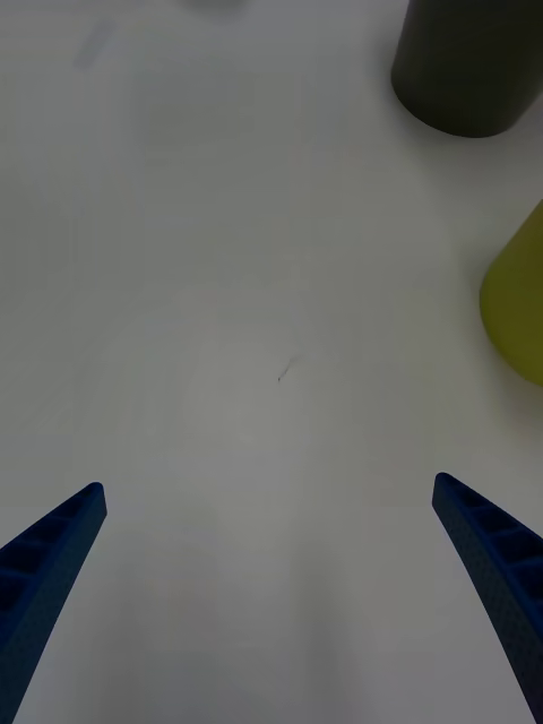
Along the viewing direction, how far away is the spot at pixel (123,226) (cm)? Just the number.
39.0

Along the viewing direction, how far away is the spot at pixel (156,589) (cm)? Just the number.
28.8

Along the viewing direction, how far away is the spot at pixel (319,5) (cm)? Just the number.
53.6

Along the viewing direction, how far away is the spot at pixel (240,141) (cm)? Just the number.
44.0

